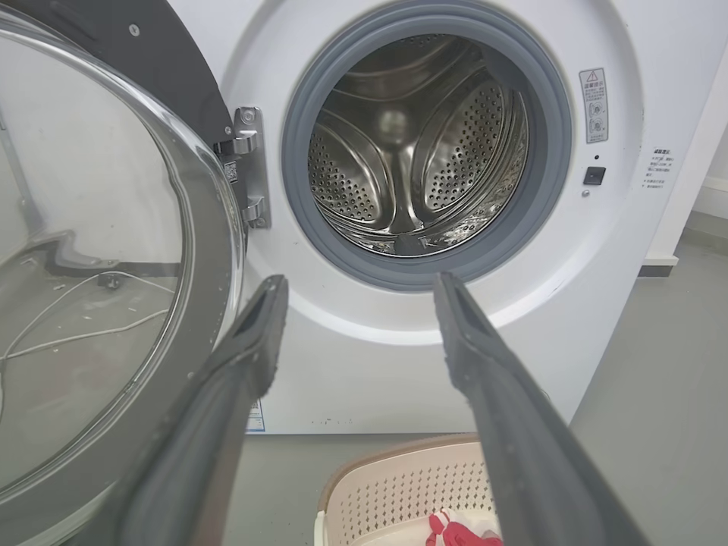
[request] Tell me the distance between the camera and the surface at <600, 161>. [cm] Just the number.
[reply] 44.4
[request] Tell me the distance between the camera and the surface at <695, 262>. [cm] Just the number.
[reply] 128.0
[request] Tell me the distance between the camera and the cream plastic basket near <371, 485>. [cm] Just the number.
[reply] 50.8
